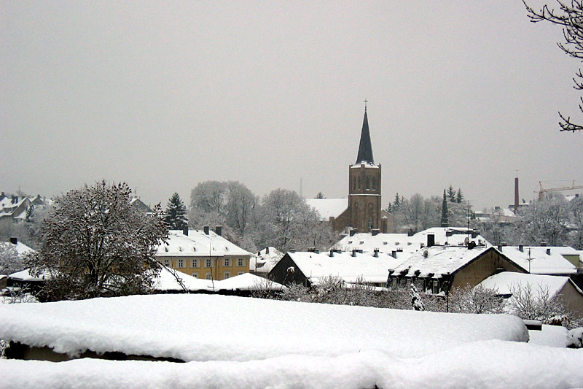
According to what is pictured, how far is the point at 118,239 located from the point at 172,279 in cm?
999

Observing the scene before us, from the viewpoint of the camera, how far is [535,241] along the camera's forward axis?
72.1 meters

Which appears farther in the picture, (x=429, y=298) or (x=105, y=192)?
(x=429, y=298)

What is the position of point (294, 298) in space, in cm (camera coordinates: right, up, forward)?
(13, -546, 3028)

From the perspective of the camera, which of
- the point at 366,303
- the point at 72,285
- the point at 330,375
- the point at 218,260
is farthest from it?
the point at 218,260

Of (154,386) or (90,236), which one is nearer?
(154,386)

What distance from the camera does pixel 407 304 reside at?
93.0 feet

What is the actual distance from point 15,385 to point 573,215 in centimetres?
7916

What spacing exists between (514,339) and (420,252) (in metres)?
35.7

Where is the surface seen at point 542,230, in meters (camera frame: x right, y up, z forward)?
(31.58, -4.49, 72.69)

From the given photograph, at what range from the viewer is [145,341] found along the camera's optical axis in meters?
5.45

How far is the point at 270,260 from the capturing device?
6900 centimetres

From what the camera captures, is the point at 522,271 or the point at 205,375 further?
the point at 522,271

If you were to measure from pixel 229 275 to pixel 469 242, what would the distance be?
1235 inches

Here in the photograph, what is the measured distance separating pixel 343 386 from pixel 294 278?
40339 millimetres

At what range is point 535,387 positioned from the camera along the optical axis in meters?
4.18

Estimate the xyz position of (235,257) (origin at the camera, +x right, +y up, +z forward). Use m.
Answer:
(-6.25, -6.94, 63.97)

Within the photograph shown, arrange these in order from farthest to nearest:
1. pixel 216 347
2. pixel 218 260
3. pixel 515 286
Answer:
pixel 218 260, pixel 515 286, pixel 216 347

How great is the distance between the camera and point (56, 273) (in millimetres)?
23656

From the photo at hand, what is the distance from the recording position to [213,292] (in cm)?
2803

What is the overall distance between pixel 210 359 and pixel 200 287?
1004 inches

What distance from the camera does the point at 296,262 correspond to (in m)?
45.8

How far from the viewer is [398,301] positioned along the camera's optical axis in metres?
29.2
